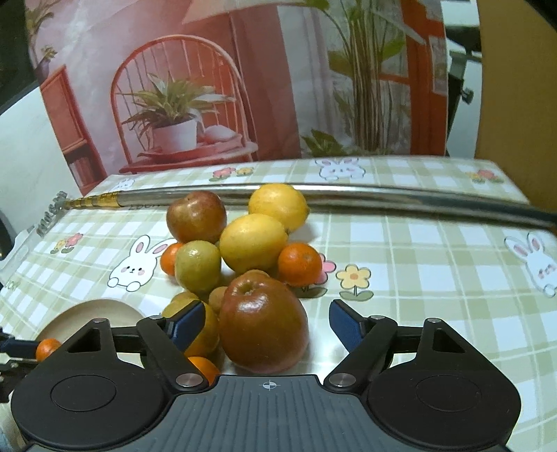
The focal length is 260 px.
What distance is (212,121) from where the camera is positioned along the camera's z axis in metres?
0.609

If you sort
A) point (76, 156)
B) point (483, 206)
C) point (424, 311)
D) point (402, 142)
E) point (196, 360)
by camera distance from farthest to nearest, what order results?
1. point (76, 156)
2. point (402, 142)
3. point (483, 206)
4. point (424, 311)
5. point (196, 360)

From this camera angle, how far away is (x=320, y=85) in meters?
0.508

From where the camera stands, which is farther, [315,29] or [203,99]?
[203,99]

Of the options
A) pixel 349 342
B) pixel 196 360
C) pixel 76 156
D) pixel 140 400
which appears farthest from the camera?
pixel 76 156

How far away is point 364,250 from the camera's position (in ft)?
0.796

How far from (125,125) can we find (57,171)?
0.763m

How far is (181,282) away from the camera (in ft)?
0.730

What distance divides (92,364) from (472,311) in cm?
24.6

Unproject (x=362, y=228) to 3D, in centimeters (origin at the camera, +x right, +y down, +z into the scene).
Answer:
(10.1, -1.5, 26.6)

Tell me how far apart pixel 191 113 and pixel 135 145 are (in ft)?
0.726

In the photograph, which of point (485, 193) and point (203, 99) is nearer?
point (485, 193)

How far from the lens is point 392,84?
0.460 meters

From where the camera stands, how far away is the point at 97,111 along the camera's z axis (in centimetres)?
59.6

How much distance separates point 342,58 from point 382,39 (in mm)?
111

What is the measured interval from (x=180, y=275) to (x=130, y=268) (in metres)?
0.112

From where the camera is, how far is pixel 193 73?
1.713 ft

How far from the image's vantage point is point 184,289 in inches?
8.92

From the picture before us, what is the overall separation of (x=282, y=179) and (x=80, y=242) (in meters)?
0.356

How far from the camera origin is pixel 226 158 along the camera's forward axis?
0.675 metres

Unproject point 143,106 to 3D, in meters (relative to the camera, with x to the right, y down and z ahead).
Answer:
(-0.342, -0.379, 0.589)

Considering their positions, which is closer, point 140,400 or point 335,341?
point 140,400

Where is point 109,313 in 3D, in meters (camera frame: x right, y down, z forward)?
(-0.152, 0.067, 0.210)
